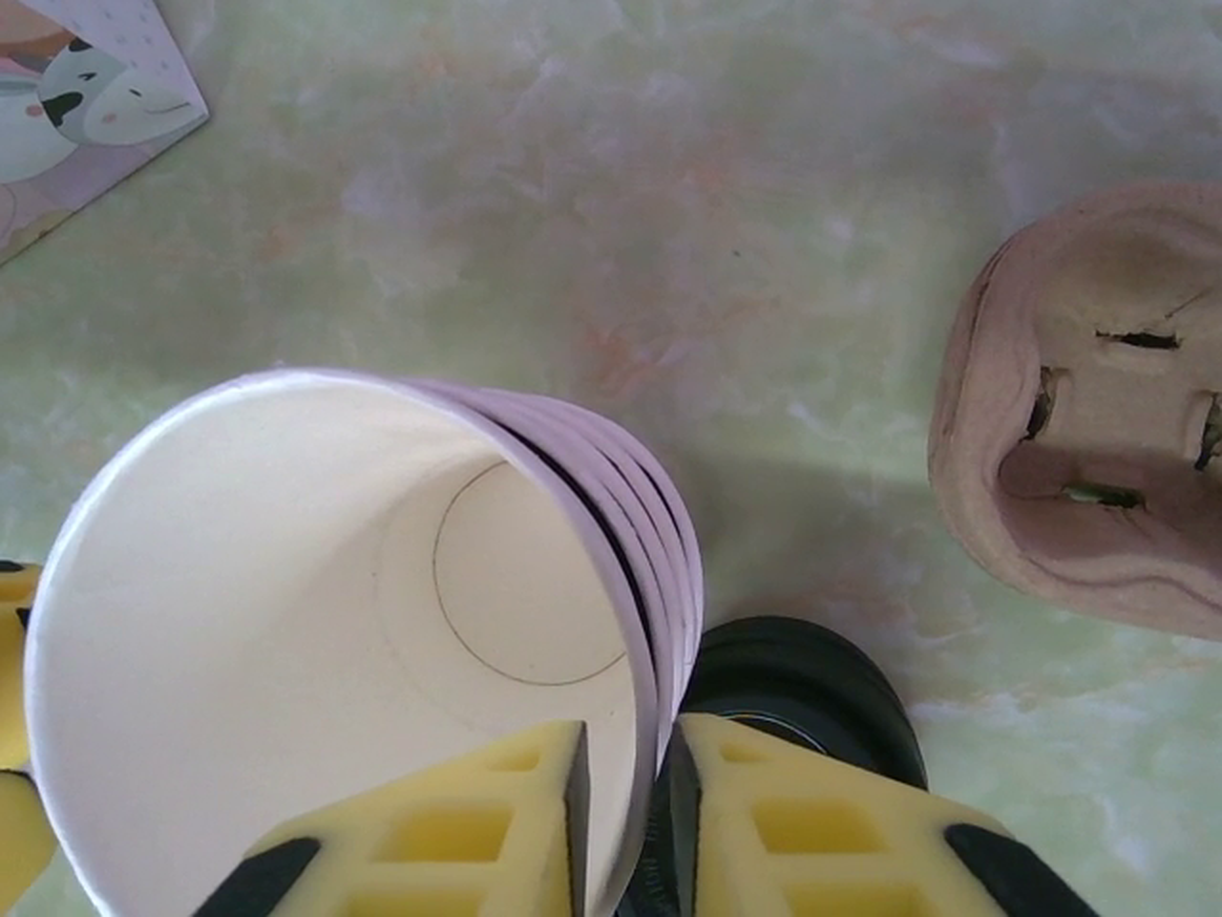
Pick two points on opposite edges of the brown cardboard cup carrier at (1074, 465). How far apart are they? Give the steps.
Physical size ≈ 9.9 cm
Edge pixels: (1074, 205), (1074, 610)
Size in pixels = 610 - 205 = 405 px
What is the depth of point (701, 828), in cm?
6.5
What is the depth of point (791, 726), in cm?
17.9
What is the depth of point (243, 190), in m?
0.294
